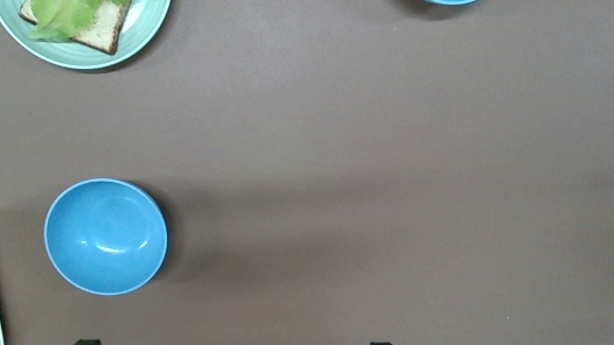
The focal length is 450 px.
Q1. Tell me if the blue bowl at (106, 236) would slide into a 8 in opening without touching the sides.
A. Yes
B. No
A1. A. Yes

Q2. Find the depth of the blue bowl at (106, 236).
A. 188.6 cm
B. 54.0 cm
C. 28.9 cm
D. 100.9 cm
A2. B. 54.0 cm

